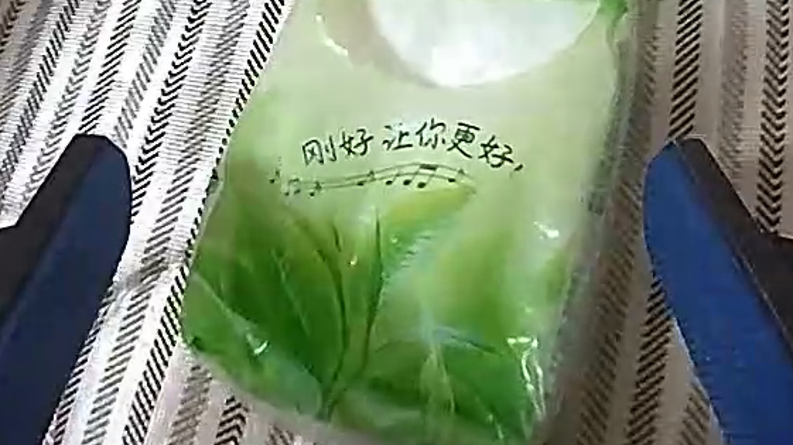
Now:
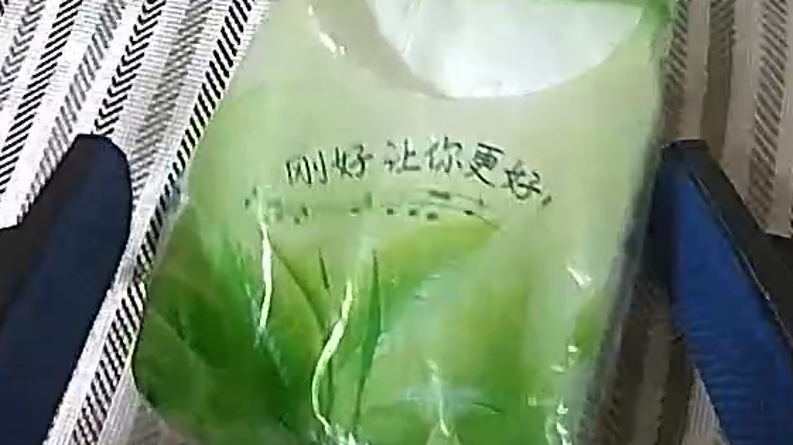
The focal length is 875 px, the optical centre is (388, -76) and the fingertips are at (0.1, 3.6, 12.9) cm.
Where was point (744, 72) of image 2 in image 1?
[712, 54]
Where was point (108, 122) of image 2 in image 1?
[159, 127]
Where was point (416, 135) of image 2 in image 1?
[408, 118]
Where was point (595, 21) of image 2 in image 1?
[560, 14]
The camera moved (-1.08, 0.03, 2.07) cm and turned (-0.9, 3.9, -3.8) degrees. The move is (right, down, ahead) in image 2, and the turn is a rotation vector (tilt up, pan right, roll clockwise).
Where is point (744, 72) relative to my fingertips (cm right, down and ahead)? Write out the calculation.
In image 1: (712, 54)
Lens distortion: large, but it mostly cancels out here
Corrected for the turn = (712, 54) rotated by (0.9, -3.9, 3.8) degrees = (637, 56)
Parallax in x = 637 − 744 = -107 px
Pixels from centre = 637 − 388 = 249 px
Depth = (focal length × move right − pixels from centre × move ahead) / parallax = (875 × (-1.08) − 249 × 2.07) / (-107) = (-945 − 515.43) / (-107) = -1460.43 / (-107) = 13.6 cm
Right of the camera ≈ 5.9 cm
Down from the camera ≈ 2.5 cm
From the fingertips = (right, down, depth) − fingertips = (5.9, 2.5, 13.6) − (0.1, 3.6, 12.9) = (5.8, -1.1, 0.7) cm
Between the fingers? no
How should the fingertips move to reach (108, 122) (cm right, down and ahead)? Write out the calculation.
In image 1: (159, 127)
Lens distortion: too large to triangulate
Depth ≈ 13.7 cm
Right of the camera ≈ -4.6 cm
Down from the camera ≈ 3.3 cm
From the fingertips = (right, down, depth) − fingertips = (-4.6, 3.3, 13.7) − (0.1, 3.6, 12.9) = (-4.7, -0.3, 0.8) cm
Between the fingers? maybe
